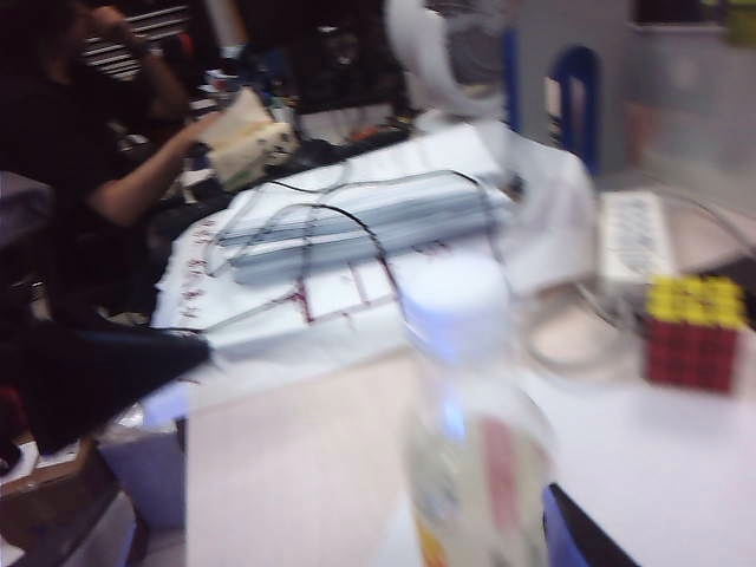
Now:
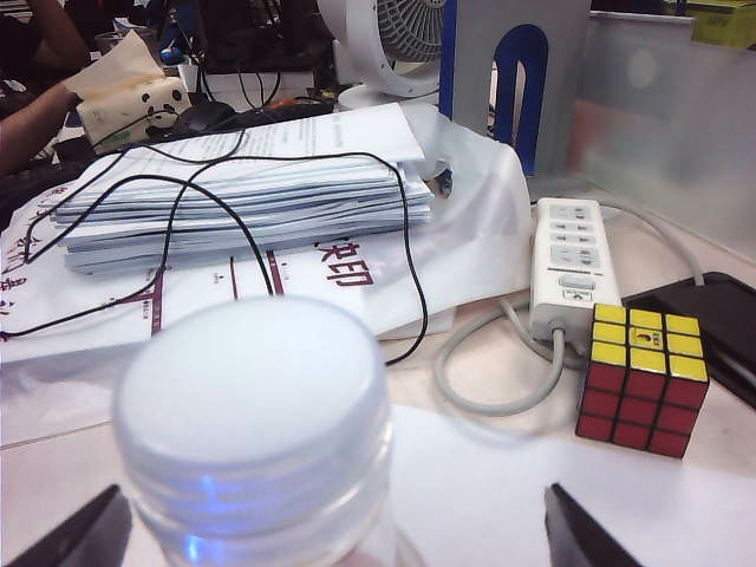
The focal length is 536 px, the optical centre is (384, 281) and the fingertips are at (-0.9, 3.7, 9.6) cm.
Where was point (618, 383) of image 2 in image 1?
[676, 337]
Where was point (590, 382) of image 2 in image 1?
[653, 337]
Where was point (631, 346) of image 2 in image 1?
[687, 309]
